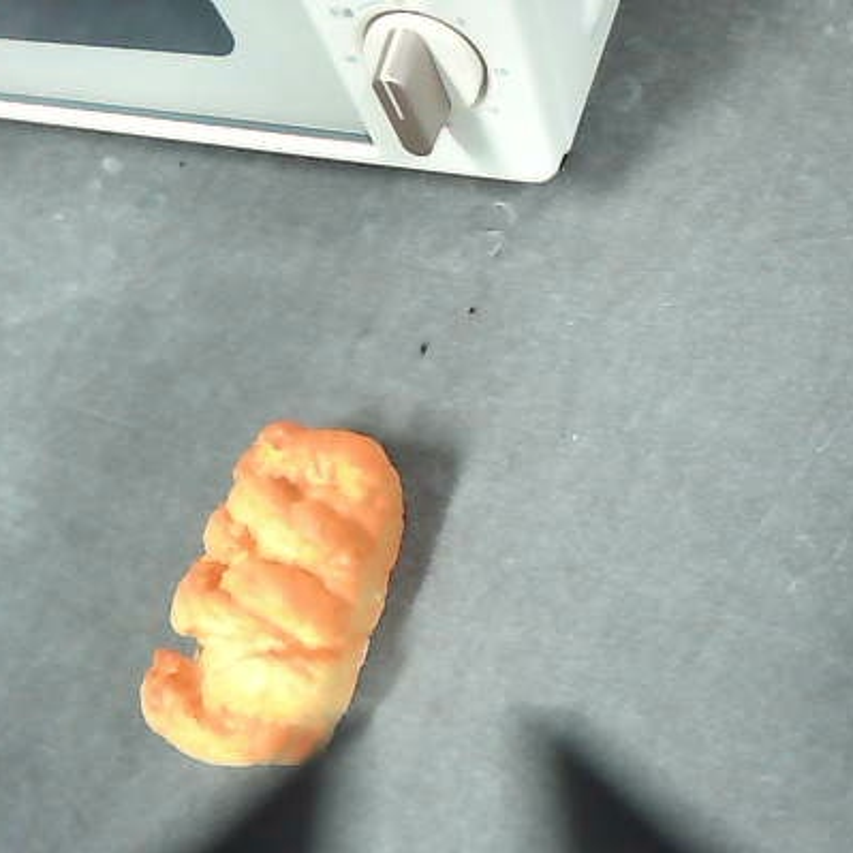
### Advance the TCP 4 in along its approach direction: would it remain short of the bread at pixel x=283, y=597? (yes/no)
Yes.

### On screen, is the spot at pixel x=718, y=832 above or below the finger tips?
Below.

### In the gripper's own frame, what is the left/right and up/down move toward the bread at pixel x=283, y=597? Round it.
Left: 5 cm; down: 5 cm.

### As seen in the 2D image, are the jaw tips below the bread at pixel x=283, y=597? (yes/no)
Yes.

